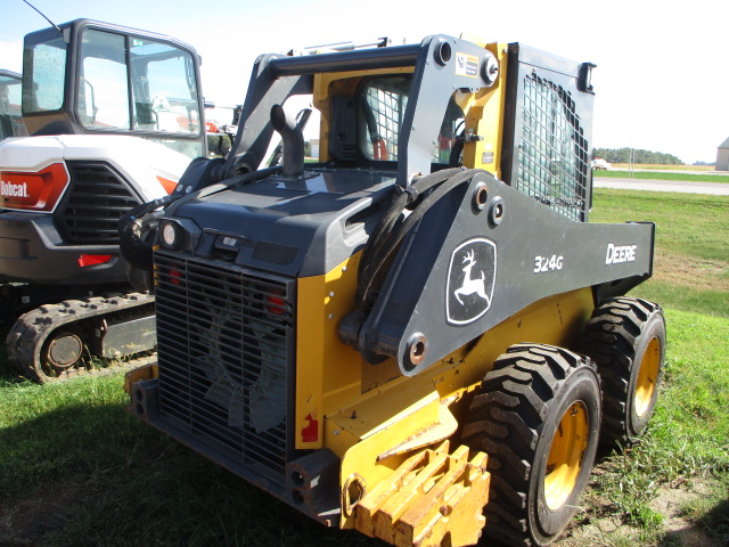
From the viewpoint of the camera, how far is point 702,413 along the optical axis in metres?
4.82

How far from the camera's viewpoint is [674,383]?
17.7 ft

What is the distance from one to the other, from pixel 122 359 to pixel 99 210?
1.31m

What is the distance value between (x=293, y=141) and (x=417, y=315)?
135cm

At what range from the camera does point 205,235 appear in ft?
9.53

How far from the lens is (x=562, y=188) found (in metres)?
3.96

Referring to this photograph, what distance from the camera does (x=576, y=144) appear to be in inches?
159

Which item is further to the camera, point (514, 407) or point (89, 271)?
point (89, 271)

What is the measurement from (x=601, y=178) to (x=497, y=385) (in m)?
36.8

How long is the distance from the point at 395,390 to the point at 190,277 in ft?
3.46

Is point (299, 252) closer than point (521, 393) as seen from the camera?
Yes

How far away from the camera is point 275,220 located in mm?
2699

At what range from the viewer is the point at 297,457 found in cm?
265

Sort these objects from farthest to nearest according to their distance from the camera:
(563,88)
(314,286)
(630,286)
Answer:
1. (630,286)
2. (563,88)
3. (314,286)

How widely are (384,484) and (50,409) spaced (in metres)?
3.00

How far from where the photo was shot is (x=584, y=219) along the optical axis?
4219 millimetres

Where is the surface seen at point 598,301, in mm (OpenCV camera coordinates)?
(1667, 199, 4629)

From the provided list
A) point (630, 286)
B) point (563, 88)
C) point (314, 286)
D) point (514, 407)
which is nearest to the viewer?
point (314, 286)

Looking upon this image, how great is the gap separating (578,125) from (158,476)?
3217 mm

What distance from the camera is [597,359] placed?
411 cm

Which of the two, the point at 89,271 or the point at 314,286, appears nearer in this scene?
the point at 314,286

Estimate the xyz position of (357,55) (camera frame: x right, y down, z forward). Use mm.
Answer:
(-35, -1045, 3113)

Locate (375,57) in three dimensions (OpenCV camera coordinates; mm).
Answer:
(51, -1011, 3043)
